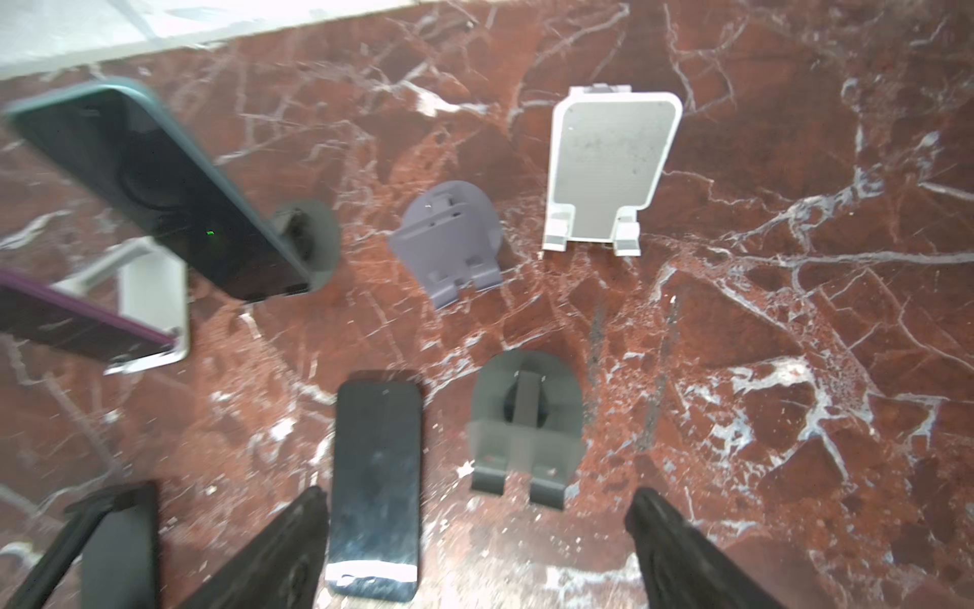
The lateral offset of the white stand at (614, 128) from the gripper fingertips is 8 cm right.
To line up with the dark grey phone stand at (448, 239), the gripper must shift left.
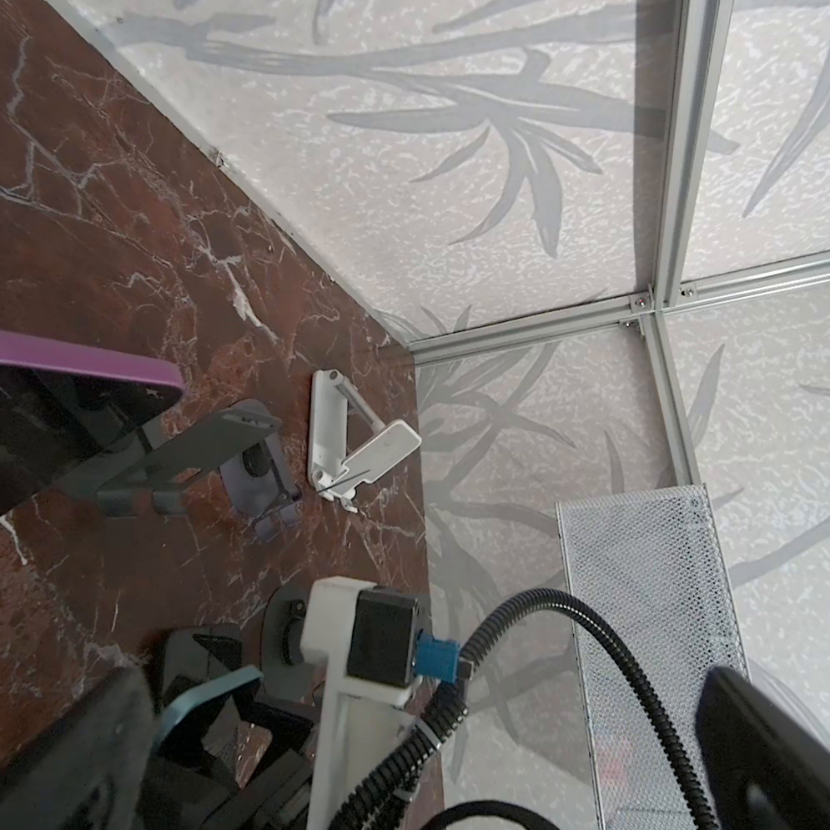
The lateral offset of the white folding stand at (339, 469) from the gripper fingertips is 7 cm left.
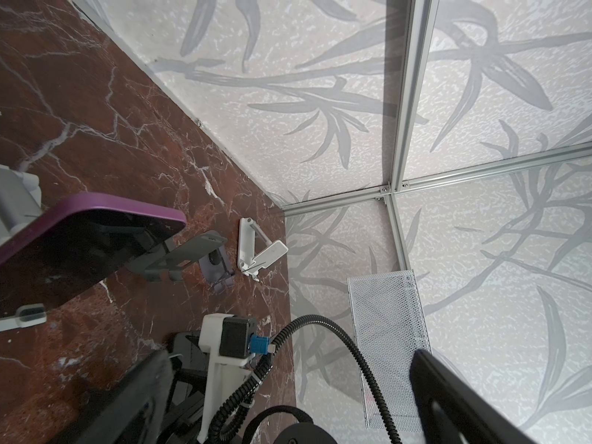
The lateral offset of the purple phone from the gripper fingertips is 10 cm left.
